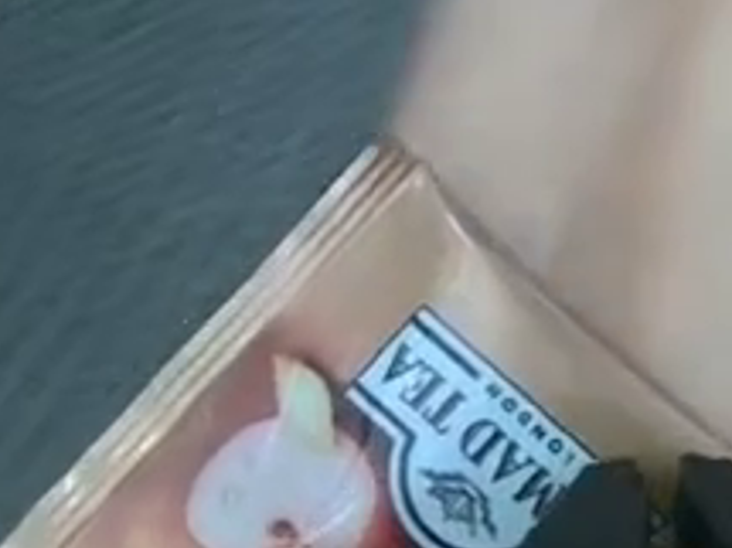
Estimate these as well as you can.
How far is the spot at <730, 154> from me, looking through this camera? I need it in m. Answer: 0.105 m.
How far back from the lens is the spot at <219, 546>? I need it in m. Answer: 0.113 m.
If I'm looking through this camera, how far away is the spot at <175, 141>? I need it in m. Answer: 0.125 m.
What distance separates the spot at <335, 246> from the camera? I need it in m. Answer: 0.116 m.
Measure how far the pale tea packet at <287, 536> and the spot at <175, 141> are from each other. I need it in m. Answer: 0.045 m.
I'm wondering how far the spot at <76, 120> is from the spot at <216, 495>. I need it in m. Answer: 0.045 m.
